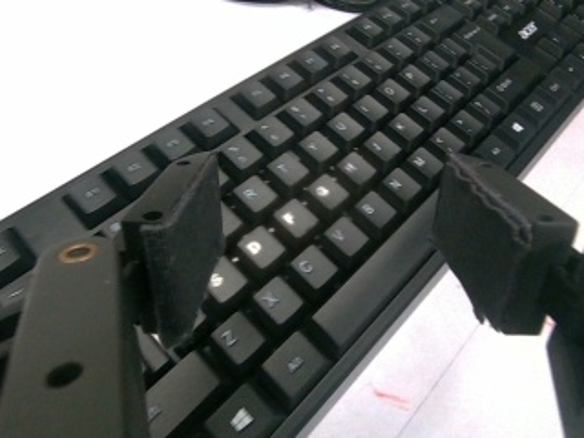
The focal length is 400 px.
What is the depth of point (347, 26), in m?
0.22
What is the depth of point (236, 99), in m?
0.19
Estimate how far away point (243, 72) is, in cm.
22.4
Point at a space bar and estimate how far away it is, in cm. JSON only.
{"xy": [344, 316], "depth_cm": 14.2}
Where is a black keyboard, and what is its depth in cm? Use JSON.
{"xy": [438, 77], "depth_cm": 21.3}
